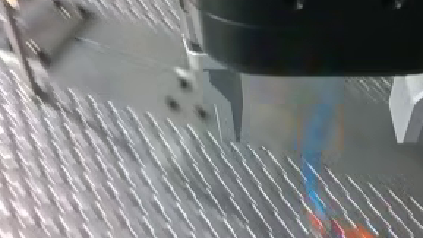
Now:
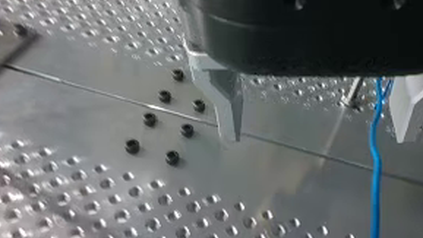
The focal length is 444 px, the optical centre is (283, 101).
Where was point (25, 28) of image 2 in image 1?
[83, 7]
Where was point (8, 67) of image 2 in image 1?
[75, 39]
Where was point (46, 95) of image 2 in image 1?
[102, 59]
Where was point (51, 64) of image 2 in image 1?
[104, 35]
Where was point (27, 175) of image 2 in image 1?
[94, 115]
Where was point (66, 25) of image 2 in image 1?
[112, 4]
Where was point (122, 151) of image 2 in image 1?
[159, 100]
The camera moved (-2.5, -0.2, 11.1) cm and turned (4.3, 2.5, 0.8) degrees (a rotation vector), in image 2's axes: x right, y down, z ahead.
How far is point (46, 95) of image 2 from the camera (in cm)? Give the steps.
Same point in image 1: (102, 59)
Lens distortion: small
With the camera's turn undone = (102, 59) rotated by (-4.3, -2.5, -0.8) degrees = (79, 95)
Shift in x = 79 - 46 = 33 px
Pixels from centre = 79 - 283 = -204 px
Depth = (focal length * move right - pixels from centre * move ahead) / shift = (444 * (-2.5) - (-204) * 11.1) / 33 = (-1110 - (-2264.4)) / 33 = 1154.4 / 33 = 35.0 cm
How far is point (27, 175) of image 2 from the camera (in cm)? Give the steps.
Same point in image 1: (94, 115)
Lens distortion: small
With the camera's turn undone = (94, 115) rotated by (-4.3, -2.5, -0.8) degrees = (70, 152)
Shift in x = 70 - 27 = 43 px
Pixels from centre = 70 - 283 = -213 px
Depth = (focal length * move right - pixels from centre * move ahead) / shift = (444 * (-2.5) - (-213) * 11.1) / 43 = (-1110 - (-2364.3)) / 43 = 1254.3 / 43 = 29.2 cm
